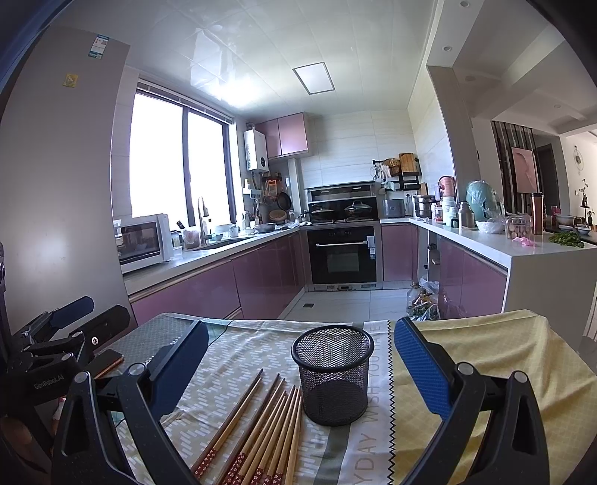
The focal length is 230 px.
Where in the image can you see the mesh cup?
(333,376)

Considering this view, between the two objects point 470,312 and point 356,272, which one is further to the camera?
point 356,272

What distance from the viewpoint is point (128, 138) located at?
3.410ft

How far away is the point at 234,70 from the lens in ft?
4.64

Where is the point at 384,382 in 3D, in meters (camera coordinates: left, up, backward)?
(-0.119, -0.174, -0.271)

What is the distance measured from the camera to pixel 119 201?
1060 mm

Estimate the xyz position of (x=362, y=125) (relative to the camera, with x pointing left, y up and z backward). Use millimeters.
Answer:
(-828, 1757, -2608)

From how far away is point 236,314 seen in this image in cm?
133.5

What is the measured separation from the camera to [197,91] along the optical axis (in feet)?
5.25

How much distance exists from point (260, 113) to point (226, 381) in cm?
292.7

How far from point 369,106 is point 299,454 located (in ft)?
10.64

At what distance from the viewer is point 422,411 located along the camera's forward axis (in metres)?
0.20

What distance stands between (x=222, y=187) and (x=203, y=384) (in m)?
2.48

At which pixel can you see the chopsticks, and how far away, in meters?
(261,428), 0.215 meters

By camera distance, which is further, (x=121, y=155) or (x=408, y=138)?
(x=408, y=138)

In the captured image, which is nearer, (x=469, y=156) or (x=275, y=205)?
(x=469, y=156)

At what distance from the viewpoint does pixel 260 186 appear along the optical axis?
2818 millimetres

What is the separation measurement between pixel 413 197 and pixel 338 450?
90.06 inches

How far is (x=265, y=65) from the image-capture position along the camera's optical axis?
1.43 m
